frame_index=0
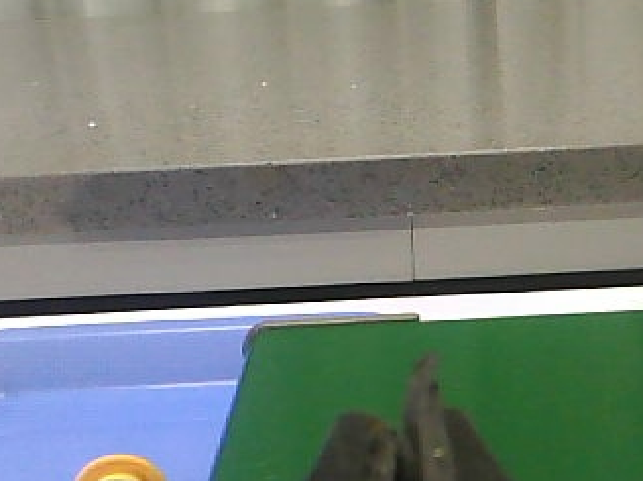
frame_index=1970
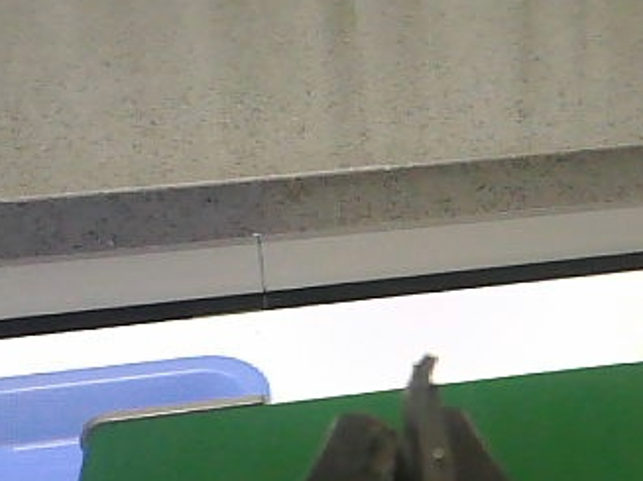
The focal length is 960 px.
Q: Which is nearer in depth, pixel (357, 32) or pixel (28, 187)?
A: Pixel (28, 187) is the nearer one.
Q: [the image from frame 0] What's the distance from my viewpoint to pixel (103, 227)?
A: Looks like 61.6 centimeters.
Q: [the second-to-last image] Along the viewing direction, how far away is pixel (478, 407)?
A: Pixel (478, 407) sits about 36.7 centimeters away.
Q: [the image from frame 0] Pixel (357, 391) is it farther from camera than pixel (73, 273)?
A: Nope.
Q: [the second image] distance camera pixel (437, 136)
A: About 59.3 centimeters.
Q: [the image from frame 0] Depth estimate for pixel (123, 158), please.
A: 62.4 centimeters or so.
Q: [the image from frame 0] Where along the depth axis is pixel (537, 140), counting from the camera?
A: Close to 58.6 centimeters.
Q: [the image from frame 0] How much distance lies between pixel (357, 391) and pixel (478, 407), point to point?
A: Close to 5.1 centimeters.
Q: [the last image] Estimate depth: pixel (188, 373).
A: The depth is 51.9 centimeters.
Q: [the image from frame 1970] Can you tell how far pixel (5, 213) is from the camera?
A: I'd say 56.4 centimeters.
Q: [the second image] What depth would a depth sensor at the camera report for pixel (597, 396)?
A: Somewhere near 41.9 centimeters.
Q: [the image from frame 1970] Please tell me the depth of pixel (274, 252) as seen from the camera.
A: Depth: 59.5 centimeters.
